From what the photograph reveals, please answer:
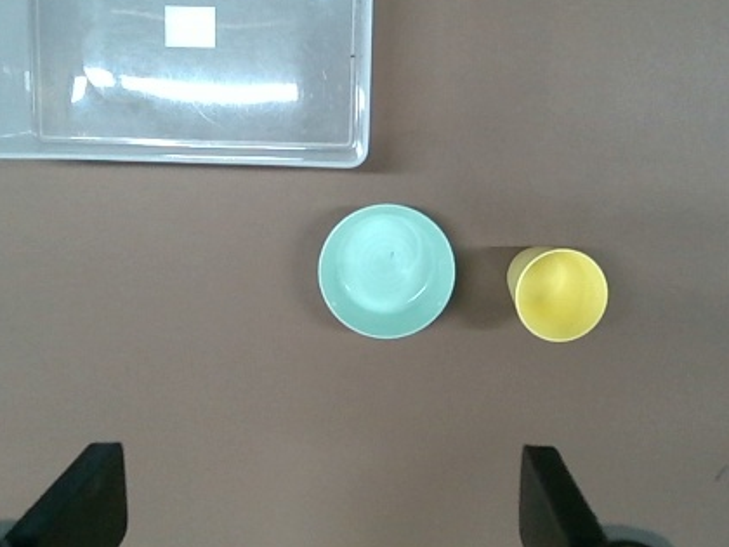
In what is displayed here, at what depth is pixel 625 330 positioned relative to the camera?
2.108ft

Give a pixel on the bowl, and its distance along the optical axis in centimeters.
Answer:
[389, 270], 63.3 centimeters

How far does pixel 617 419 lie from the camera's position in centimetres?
65.9

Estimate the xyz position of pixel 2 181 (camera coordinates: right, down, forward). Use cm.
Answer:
(-33.7, -8.6, 61.9)

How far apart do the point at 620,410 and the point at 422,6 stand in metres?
0.425

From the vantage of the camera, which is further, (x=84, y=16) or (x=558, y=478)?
(x=84, y=16)

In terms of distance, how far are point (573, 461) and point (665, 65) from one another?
384 mm

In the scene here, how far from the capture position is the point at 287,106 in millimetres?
604

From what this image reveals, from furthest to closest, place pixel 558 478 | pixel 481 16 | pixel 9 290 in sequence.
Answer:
1. pixel 9 290
2. pixel 481 16
3. pixel 558 478

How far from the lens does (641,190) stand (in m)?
0.617

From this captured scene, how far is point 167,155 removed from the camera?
1.939ft

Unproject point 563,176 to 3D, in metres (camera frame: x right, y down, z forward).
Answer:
(0.183, -0.090, 0.615)

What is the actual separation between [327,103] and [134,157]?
0.581 ft

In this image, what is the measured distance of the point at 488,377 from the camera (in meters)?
0.653

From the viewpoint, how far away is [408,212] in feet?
1.996

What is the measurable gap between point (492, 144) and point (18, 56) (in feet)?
1.419

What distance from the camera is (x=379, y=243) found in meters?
0.629

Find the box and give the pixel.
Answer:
(164,0)

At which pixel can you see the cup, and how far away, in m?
(563,296), 0.581 m
